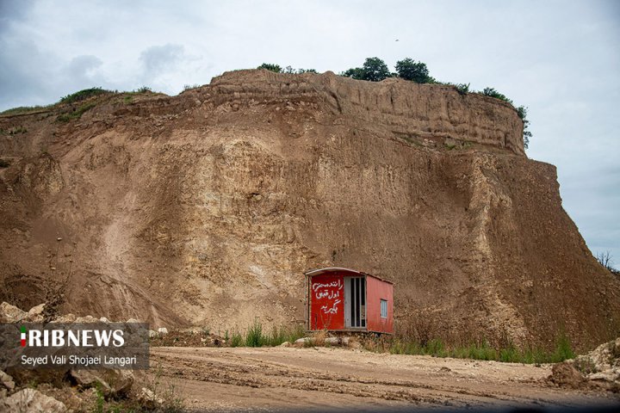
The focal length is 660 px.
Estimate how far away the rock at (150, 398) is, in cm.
851.6
